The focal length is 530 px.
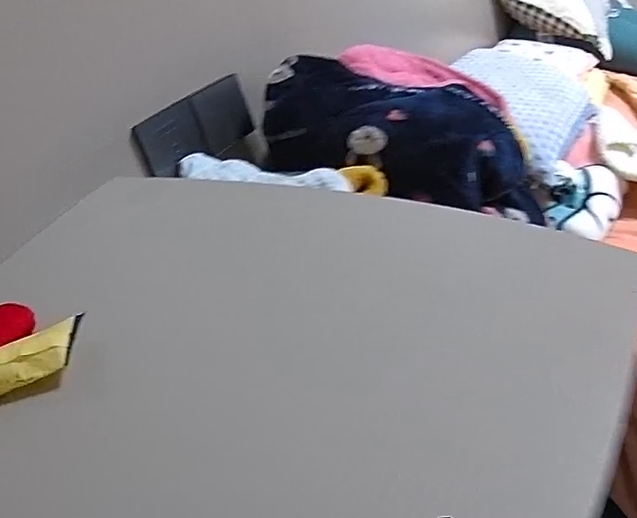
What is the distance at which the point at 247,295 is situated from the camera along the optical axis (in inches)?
11.74

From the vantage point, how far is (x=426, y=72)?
2.103 ft

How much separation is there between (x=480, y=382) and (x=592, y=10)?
66.80 inches

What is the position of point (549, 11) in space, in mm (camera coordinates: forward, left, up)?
(1395, -714, 813)

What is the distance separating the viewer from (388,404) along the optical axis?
0.215 meters

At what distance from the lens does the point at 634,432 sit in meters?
0.618

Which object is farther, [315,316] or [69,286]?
[69,286]

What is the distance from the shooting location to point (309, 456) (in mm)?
199

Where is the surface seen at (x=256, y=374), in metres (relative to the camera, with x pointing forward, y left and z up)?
(0.245, 0.030, -0.055)

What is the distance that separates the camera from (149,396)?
246 mm

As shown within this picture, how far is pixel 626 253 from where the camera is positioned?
0.273m

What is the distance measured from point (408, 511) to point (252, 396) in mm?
93

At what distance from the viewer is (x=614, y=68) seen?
4.609ft

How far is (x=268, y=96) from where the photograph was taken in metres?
0.625

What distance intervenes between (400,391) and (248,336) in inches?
3.51

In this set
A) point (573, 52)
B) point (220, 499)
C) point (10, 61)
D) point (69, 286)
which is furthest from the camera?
point (573, 52)

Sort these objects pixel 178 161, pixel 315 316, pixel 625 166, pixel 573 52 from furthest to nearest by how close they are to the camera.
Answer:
1. pixel 573 52
2. pixel 625 166
3. pixel 178 161
4. pixel 315 316

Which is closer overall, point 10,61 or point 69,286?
point 69,286

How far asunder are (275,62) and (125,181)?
0.316 m

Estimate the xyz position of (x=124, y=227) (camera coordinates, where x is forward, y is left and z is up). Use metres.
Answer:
(0.417, 0.159, 0.032)

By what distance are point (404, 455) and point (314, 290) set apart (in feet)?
0.392

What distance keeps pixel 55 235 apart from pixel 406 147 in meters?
0.345

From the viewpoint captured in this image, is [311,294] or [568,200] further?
[568,200]
